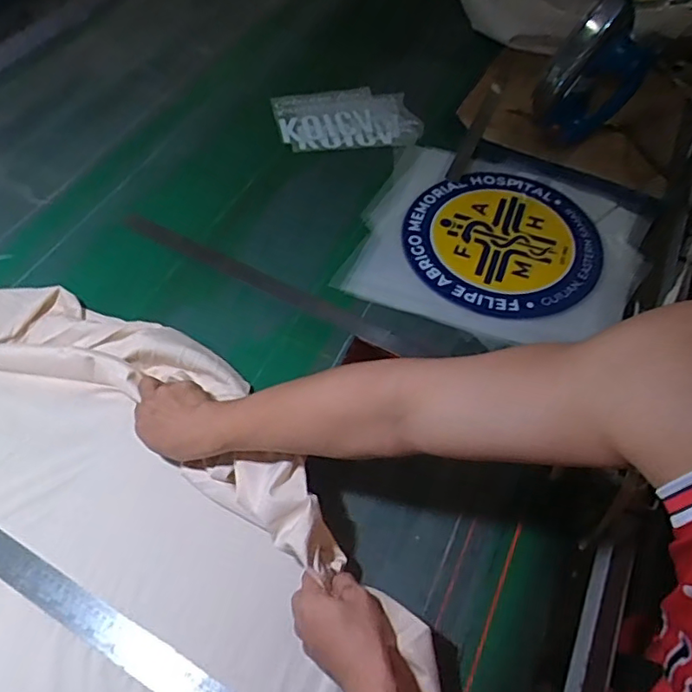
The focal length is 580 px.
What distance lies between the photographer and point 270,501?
1.856 feet

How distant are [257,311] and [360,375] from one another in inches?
12.99

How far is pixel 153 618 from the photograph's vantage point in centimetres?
57.6

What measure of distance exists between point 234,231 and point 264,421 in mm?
448

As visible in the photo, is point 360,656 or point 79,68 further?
point 79,68

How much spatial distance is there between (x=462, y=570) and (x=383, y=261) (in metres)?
0.439

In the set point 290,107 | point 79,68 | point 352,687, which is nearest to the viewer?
point 352,687

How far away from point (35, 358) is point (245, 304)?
0.268m

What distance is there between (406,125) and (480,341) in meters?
0.482

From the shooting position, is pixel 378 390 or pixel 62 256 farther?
pixel 62 256

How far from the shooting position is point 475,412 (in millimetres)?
417

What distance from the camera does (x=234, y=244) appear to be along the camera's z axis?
86.7 cm

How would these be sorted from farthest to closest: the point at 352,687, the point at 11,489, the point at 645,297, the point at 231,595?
the point at 645,297
the point at 11,489
the point at 231,595
the point at 352,687

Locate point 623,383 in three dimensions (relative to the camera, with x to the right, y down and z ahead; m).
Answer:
(0.161, 0.022, 0.334)

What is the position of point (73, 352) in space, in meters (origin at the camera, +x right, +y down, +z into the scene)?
(-0.326, 0.008, 0.690)

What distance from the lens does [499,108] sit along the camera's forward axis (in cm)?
105.2

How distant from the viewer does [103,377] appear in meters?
0.683

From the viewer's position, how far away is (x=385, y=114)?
105.8 cm

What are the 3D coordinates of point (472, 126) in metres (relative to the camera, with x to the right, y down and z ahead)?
(0.222, -0.387, 1.016)

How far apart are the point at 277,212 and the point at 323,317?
0.242 metres

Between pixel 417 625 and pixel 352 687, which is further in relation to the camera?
pixel 417 625

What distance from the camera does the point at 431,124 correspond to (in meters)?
1.060

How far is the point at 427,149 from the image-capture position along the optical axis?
999 mm
